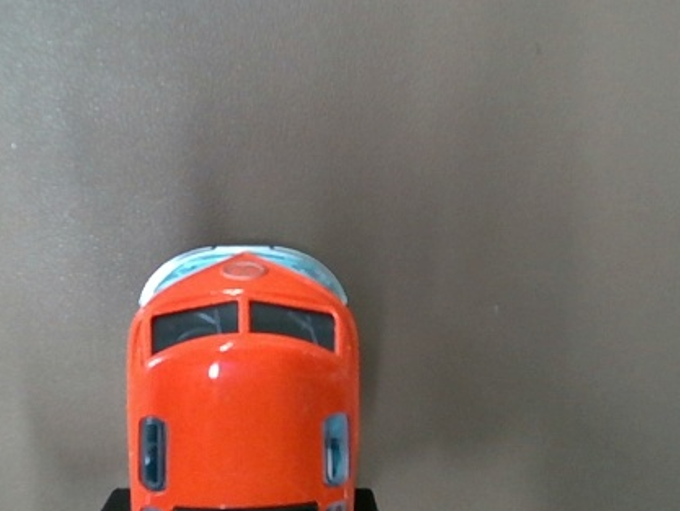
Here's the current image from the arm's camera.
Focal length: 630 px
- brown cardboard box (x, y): Not visible.
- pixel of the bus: <245, 438>
